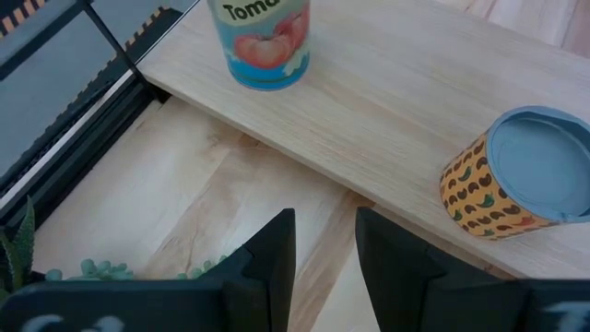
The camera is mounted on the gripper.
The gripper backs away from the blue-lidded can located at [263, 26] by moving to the right.
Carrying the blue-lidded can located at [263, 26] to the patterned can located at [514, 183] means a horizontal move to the right in the frame.
